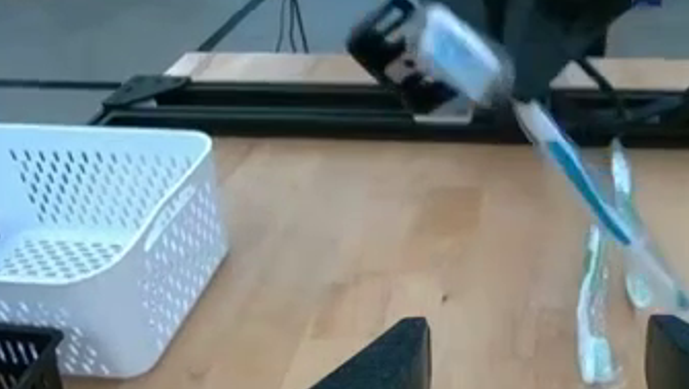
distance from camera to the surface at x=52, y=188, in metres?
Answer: Roughly 0.521 metres from the viewpoint.
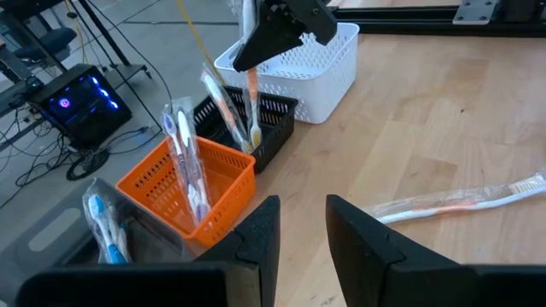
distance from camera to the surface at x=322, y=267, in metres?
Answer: Roughly 0.264 metres from the viewpoint.
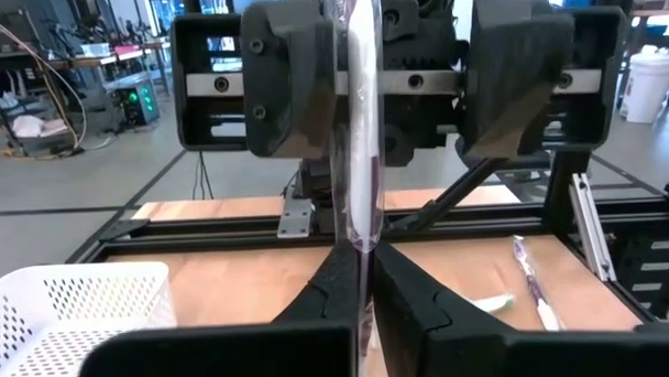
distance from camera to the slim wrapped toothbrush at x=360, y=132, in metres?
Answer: Roughly 0.097 metres from the viewpoint.
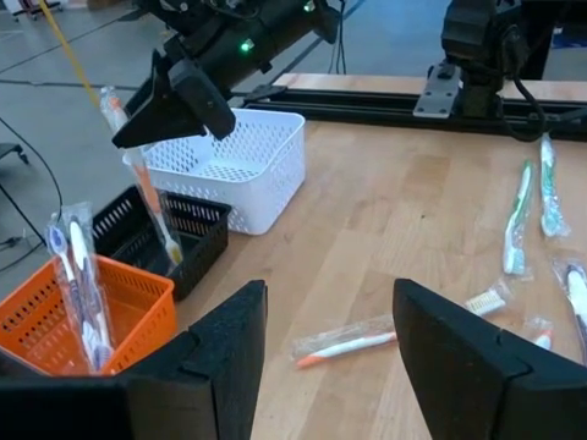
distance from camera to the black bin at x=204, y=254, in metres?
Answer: Roughly 0.402 metres from the viewpoint.
